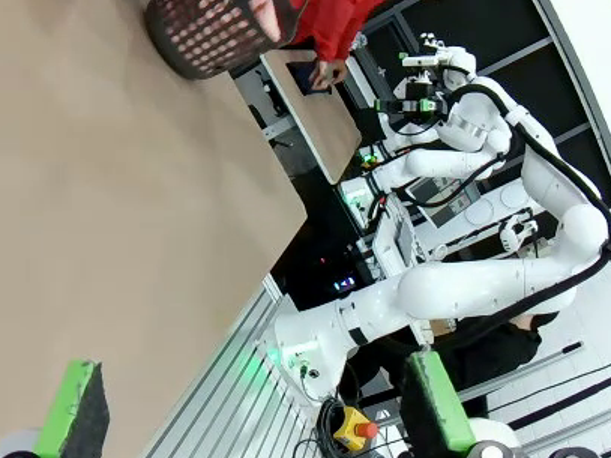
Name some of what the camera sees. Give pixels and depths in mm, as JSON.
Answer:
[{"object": "red button", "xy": [367, 430], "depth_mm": 1163}, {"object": "brown table", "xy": [6, 182], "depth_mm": 481}, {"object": "basket", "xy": [207, 17], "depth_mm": 881}]

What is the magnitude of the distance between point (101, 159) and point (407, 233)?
2247mm

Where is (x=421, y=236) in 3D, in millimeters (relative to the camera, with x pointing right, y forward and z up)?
(671, 3108, -44)

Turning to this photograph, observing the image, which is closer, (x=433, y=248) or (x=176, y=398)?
(x=176, y=398)

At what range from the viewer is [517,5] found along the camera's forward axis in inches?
166.01

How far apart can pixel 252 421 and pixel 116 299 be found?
496mm

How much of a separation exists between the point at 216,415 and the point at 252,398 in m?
0.12

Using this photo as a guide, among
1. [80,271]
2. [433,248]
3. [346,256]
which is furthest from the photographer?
[433,248]

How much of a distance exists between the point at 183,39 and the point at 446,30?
4.05 m

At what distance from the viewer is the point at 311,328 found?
1.14m

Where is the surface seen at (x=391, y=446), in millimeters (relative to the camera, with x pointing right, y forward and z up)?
(224, 1297, -550)

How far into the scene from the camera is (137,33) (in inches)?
34.52

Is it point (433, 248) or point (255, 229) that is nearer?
point (255, 229)

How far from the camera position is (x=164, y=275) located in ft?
2.18

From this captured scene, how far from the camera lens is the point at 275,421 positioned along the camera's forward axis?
1020mm

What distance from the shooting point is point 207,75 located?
100.3cm

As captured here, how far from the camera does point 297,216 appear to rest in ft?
3.91

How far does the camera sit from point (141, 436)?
1.655 ft
